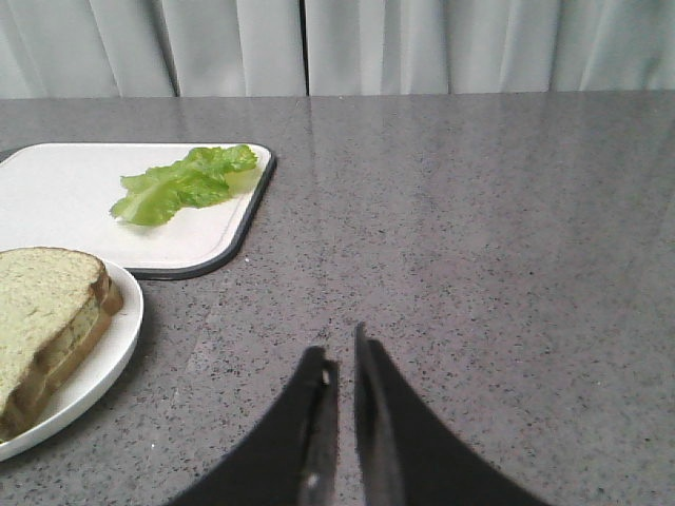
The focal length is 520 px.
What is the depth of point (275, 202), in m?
0.499
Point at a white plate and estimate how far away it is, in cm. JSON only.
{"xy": [97, 373], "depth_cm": 31.8}
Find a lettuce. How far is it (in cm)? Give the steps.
Position in the image: (200, 179)
Edge pixels: (110, 211), (255, 157)
Span in the image = sqrt((255 - 110)^2 + (211 - 157)^2) = 155 px
True span: about 14.3 cm
Depth = focal length * true span / span in the image = 520 * 14.3 / 155 = 48.0 cm
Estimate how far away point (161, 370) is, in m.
0.327
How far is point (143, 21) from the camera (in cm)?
70.6
